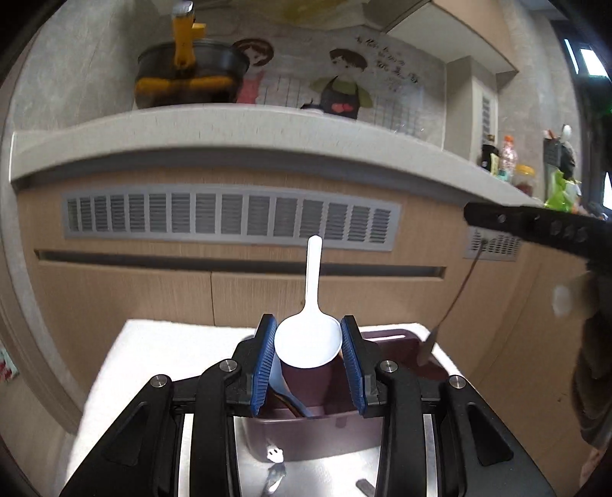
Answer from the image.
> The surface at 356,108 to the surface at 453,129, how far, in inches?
Estimated: 19 in.
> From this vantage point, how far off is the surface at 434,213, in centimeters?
37 cm or so.
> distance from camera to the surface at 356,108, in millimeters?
Maybe 787 mm.
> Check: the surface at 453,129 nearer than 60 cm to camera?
nope
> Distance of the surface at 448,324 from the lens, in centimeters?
It's about 49 cm away.
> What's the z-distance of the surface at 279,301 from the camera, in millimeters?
Roughly 376 mm from the viewpoint.
